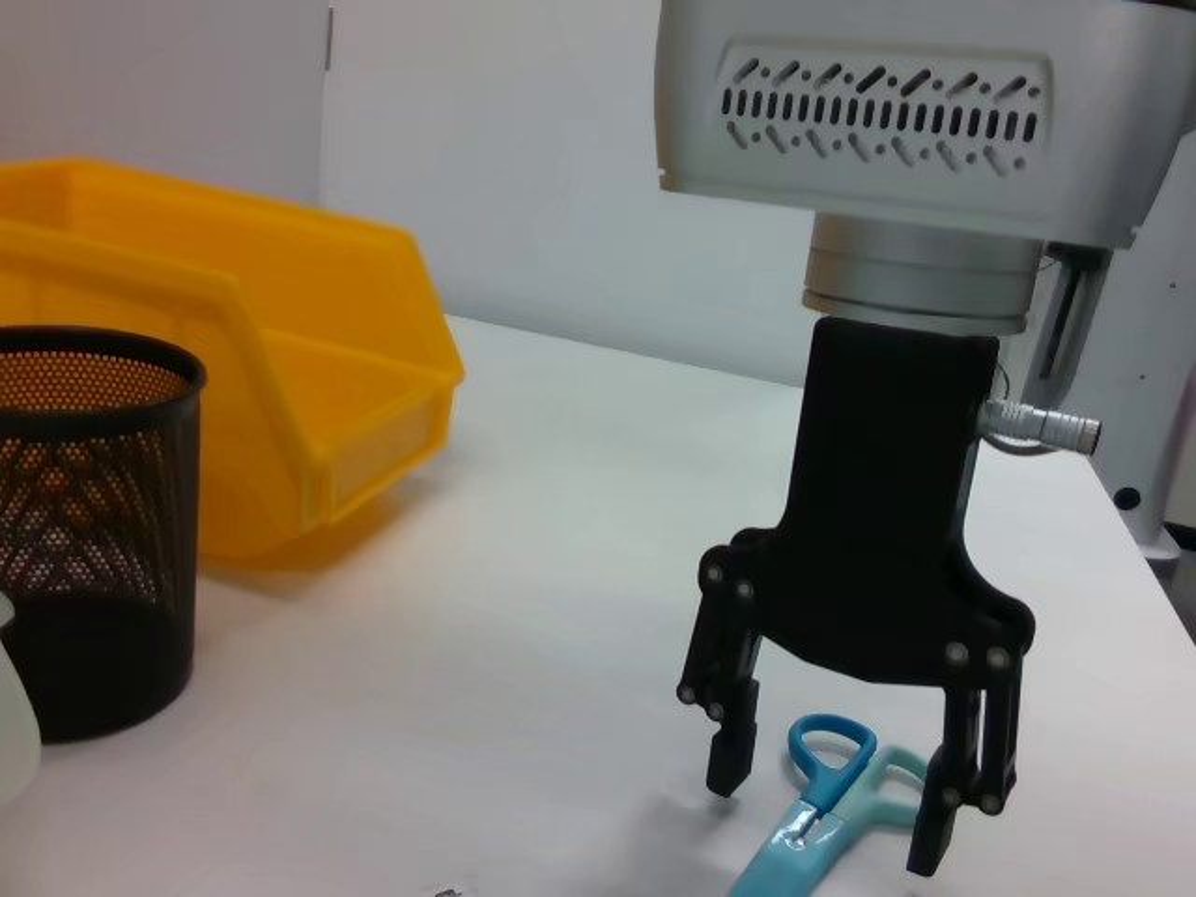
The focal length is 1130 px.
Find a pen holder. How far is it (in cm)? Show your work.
Location: (83, 563)
Opposite edges: (102, 329), (102, 735)
Span in pixels = 735 - 329 = 406 px
Actual span ≈ 12.8 cm
Distance = focal length * actual span / span in pixels = 1130 * 12.8 / 406 = 35.6 cm
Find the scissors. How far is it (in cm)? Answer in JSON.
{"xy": [825, 823], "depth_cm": 35.6}
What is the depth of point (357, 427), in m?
0.452
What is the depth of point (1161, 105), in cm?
22.4
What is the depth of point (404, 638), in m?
0.429
